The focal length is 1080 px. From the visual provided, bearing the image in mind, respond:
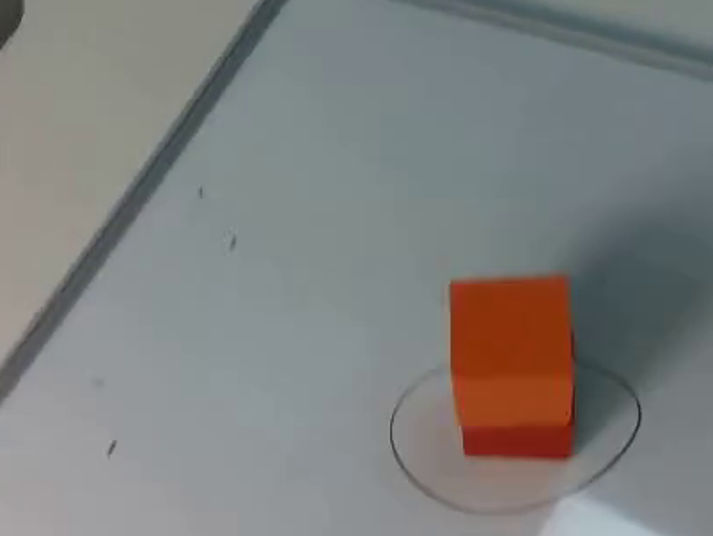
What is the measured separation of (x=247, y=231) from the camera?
615mm

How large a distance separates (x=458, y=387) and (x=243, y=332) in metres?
0.16

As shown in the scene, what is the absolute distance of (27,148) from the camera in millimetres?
688

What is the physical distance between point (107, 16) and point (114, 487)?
0.34 m

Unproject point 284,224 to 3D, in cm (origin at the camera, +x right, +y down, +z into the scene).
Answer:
(-4.0, -2.4, 61.3)

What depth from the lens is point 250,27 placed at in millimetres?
699

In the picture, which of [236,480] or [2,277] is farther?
[2,277]

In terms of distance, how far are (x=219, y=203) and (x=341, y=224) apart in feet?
0.25

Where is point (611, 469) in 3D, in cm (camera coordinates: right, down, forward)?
(11.9, 9.4, 50.4)

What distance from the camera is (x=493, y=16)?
0.67 metres

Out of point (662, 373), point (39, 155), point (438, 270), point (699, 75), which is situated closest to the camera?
point (662, 373)

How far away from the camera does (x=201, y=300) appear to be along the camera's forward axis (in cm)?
59.5

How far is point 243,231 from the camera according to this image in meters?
0.61

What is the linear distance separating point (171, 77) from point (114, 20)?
0.07 meters

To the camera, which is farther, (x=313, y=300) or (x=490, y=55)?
(x=490, y=55)

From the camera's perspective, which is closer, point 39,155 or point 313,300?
point 313,300

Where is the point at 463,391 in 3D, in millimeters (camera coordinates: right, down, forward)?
(45, 52, 455)

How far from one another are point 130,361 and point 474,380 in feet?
0.71

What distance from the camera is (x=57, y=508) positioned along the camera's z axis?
1.779ft

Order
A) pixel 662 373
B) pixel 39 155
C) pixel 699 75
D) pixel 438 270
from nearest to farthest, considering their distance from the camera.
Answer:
pixel 662 373 → pixel 438 270 → pixel 699 75 → pixel 39 155

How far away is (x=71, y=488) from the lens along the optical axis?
0.55m

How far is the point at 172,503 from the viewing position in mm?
532

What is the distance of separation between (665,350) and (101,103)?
1.250 feet
